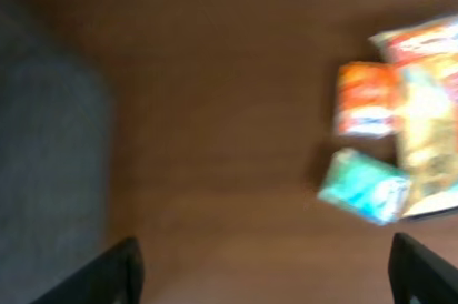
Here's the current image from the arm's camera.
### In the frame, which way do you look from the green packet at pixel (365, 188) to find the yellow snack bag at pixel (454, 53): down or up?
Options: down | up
up

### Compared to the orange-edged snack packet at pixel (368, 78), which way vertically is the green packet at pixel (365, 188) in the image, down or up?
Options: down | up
down

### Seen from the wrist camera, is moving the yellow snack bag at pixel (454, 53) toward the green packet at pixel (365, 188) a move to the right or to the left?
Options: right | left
left

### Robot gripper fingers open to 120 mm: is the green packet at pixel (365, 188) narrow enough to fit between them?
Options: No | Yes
Yes

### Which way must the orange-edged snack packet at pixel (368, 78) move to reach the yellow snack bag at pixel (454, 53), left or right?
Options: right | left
right

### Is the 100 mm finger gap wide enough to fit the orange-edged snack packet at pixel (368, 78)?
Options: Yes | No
Yes

